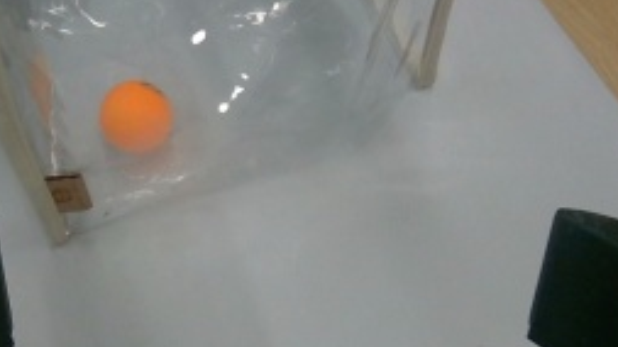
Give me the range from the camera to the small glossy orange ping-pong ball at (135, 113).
12.1 inches
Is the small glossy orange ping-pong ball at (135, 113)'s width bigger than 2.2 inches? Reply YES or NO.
NO
